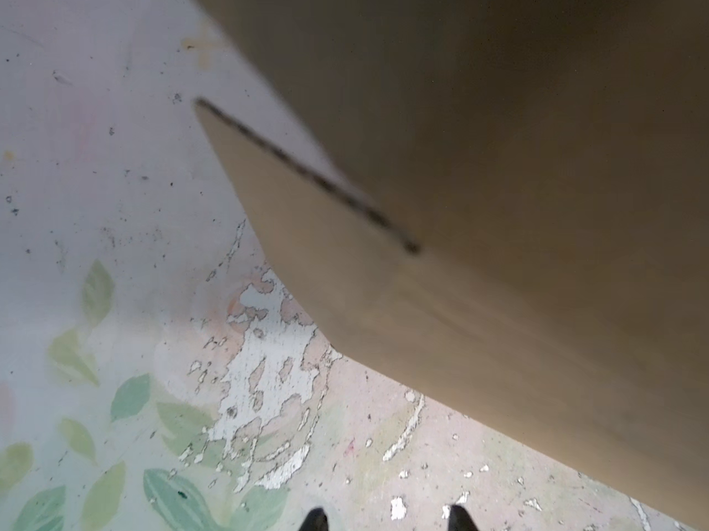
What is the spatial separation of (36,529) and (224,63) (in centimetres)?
25.1

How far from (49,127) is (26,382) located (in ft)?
0.41

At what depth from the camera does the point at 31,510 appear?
0.20 m

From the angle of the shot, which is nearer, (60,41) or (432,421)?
(432,421)

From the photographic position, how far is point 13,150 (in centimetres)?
21.6

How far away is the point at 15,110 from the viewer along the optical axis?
21.8cm

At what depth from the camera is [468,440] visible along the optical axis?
19.8 centimetres

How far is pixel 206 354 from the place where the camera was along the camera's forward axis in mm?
204

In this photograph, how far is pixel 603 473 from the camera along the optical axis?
195 mm

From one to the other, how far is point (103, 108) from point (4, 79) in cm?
5.0

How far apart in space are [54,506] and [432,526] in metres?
0.20

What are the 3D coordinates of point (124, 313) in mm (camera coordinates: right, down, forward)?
(-121, 25, 207)

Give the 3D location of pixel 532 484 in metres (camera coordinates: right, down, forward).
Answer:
(0.103, 0.118, 0.195)

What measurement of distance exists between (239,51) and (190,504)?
0.23 metres

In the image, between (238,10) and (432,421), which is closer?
(432,421)

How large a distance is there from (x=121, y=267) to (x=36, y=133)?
0.255 feet

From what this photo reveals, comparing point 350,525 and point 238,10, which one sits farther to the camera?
point 238,10

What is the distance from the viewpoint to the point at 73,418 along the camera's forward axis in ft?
0.67

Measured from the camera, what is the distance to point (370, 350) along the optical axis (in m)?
0.20

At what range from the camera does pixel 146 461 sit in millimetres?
200

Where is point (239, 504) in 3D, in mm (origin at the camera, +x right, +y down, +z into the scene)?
(-62, 122, 197)
